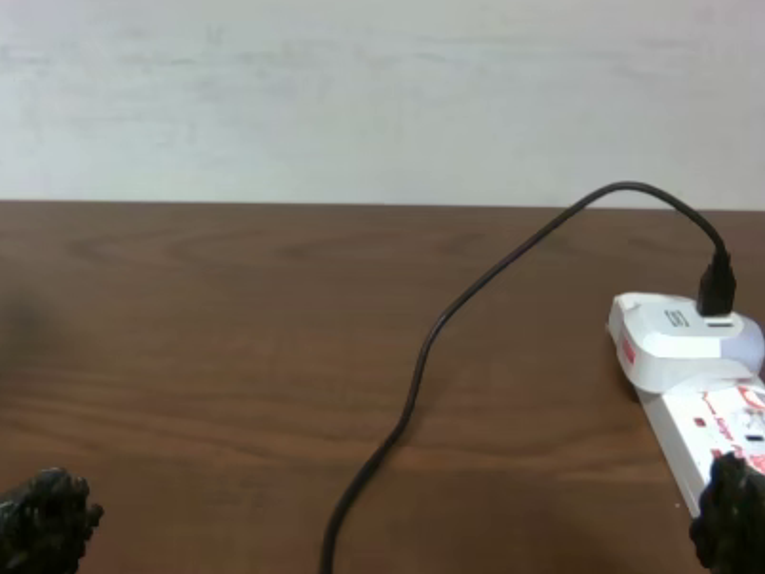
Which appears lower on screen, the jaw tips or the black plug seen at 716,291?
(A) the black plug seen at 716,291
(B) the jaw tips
B
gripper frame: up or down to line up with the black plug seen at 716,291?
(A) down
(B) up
A
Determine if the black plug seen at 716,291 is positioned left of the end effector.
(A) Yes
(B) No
B
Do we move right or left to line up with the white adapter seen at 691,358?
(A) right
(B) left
A
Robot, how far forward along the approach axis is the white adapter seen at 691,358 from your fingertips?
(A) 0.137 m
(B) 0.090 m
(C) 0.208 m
C
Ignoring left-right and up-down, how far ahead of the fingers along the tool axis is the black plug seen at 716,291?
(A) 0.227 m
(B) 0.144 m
A
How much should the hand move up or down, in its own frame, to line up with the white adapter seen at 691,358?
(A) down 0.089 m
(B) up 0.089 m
A
